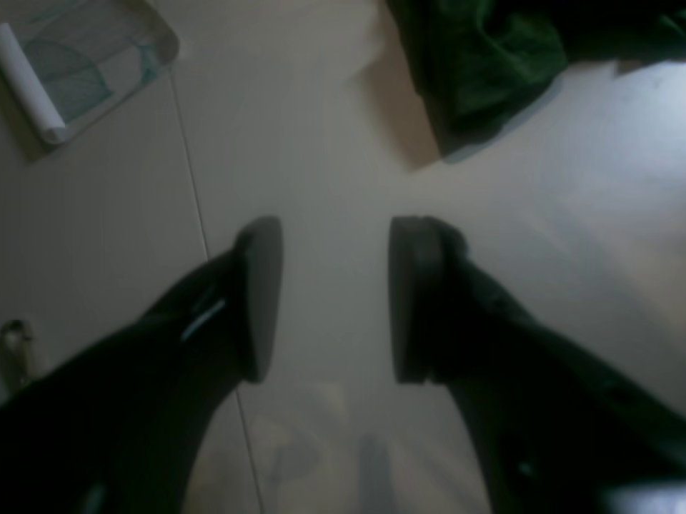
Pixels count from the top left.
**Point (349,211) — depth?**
I'd estimate 0.198 m.

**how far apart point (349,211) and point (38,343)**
It's about 0.175 m.

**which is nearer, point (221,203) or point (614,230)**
Point (614,230), by the look of it.

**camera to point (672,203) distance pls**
Maybe 0.175 m.

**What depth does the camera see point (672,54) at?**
About 0.198 m.

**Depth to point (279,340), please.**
Maybe 0.182 m.

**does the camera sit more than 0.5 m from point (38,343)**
no

